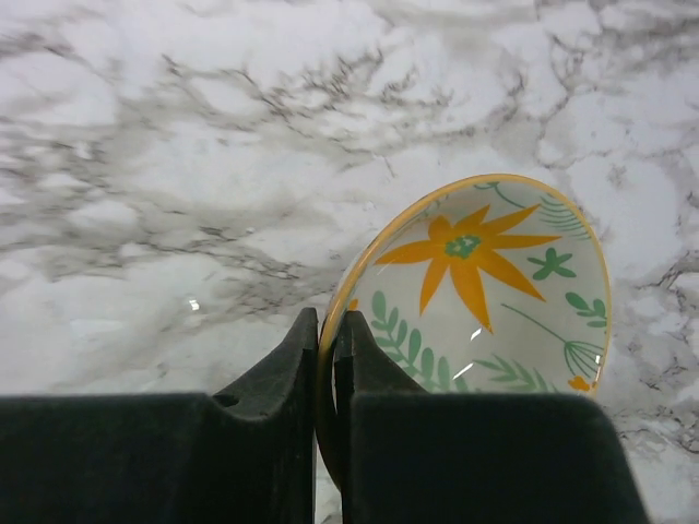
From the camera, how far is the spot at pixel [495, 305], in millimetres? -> 183 mm or so.
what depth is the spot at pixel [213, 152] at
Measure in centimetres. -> About 28.6 cm from the camera.
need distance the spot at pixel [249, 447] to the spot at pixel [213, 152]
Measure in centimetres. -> Roughly 27.1 cm.
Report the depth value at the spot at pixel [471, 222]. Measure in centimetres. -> I'd estimate 16.1 cm.
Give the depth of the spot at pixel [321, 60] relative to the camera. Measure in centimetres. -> It's about 29.9 cm away.
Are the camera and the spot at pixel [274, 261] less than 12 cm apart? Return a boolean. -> False
